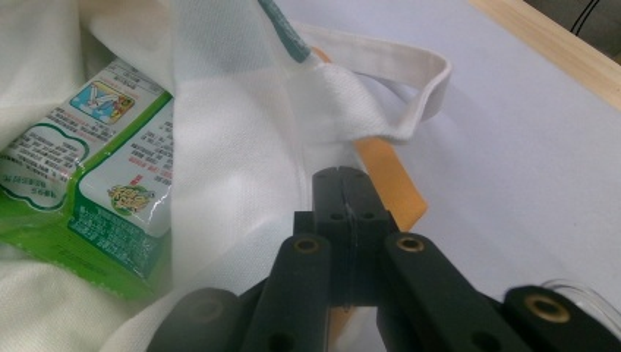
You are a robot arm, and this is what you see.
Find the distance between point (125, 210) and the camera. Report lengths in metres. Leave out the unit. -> 0.136
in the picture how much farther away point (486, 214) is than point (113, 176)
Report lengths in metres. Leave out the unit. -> 0.030
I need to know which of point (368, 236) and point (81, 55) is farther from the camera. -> point (81, 55)
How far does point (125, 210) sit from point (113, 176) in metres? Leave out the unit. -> 0.020
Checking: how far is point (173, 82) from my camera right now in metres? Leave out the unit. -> 0.163
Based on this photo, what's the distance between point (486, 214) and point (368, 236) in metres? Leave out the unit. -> 0.127
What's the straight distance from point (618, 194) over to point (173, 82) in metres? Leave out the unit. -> 0.253
